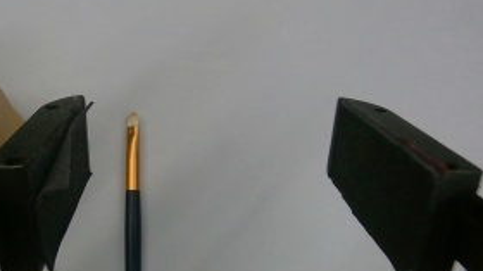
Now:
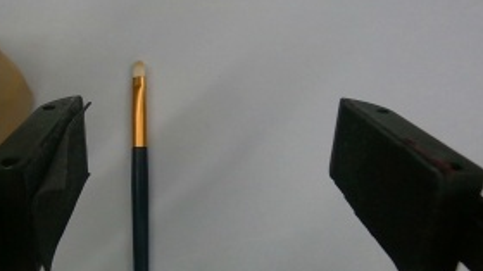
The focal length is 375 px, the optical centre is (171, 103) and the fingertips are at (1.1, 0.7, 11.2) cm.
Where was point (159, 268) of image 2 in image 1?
out of view
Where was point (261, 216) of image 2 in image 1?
[253, 259]
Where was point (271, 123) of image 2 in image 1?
[261, 169]
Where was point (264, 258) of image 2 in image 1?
out of view
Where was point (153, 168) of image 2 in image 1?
[146, 212]
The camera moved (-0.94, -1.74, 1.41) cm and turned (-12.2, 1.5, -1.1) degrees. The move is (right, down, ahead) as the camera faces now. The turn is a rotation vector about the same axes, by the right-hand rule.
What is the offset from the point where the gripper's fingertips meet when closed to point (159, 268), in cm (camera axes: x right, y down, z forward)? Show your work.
In image 1: out of view, so can't triangulate
Depth by eye ~ 17.0 cm
Right of the camera = (x - centre x) * depth / focal length = (159 - 171) * 17.0 / 375 = -0.5 cm
Down from the camera = (y - centre y) * depth / focal length = (268 - 103) * 17.0 / 375 = 7.5 cm
Offset = (right, down, depth) - fingertips = (-0.5, 7.5, 17.0) - (1.1, 0.7, 11.2) = (-1.6, 6.8, 5.8) cm
Would the fingertips close on that exact spot? no
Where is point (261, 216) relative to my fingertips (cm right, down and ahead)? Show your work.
In image 1: (253, 259)
Lens distortion: small
With the camera's turn undone = (253, 259) rotated by (12.2, -1.5, 1.1) degrees = (236, 173)
Shift in y = 173 - 216 = -43 px
Pixels from centre = 173 - 103 = 70 px
Depth = (focal length * move down - pixels from centre * move ahead) / shift = (375 * (-1.74) - 70 * 1.41) / (-43) = (-652.5 - 98.7) / (-43) = -751.2 / (-43) = 17.5 cm
Right of the camera = (x - centre x) * depth / focal length = (261 - 171) * 17.5 / 375 = 4.2 cm
Down from the camera = (y - centre y) * depth / focal length = (216 - 103) * 17.5 / 375 = 5.3 cm
Offset = (right, down, depth) - fingertips = (4.2, 5.3, 17.5) - (1.1, 0.7, 11.2) = (3.1, 4.6, 6.3) cm
Would the fingertips close on that exact spot? no
